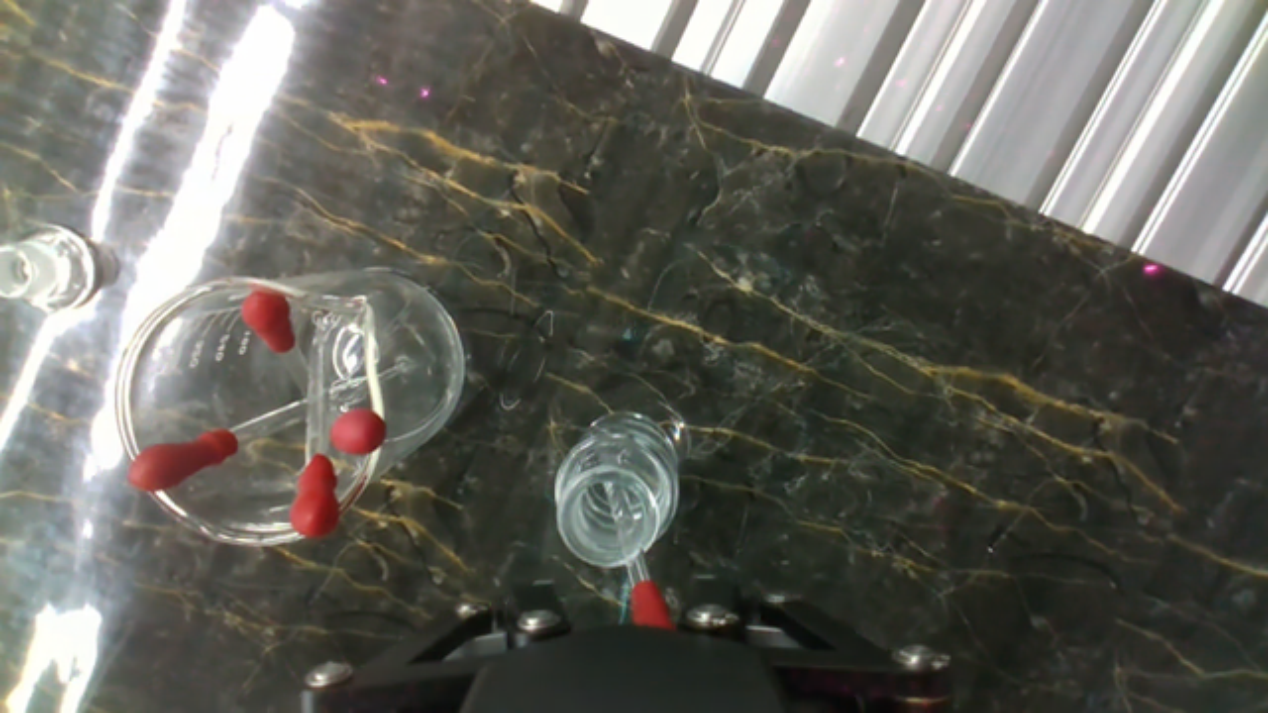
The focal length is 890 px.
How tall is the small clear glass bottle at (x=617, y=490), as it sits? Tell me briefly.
It's 7.6 cm tall.

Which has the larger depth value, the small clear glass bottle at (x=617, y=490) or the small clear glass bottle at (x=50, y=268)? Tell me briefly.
That's the small clear glass bottle at (x=50, y=268).

